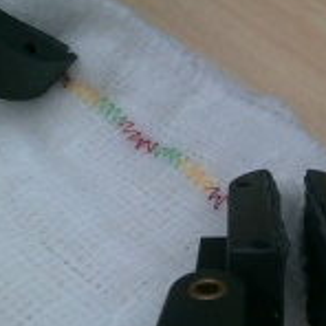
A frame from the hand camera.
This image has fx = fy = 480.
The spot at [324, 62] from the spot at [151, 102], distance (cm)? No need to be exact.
approx. 6 cm
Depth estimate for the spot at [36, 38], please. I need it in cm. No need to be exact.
approx. 11 cm
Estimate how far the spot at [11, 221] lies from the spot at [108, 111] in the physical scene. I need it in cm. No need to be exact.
approx. 4 cm
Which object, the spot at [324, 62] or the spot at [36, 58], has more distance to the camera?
the spot at [324, 62]
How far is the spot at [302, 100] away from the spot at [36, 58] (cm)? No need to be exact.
approx. 7 cm
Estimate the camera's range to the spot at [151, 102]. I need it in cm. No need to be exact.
approx. 12 cm
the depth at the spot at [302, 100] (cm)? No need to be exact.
approx. 14 cm
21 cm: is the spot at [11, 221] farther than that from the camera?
no
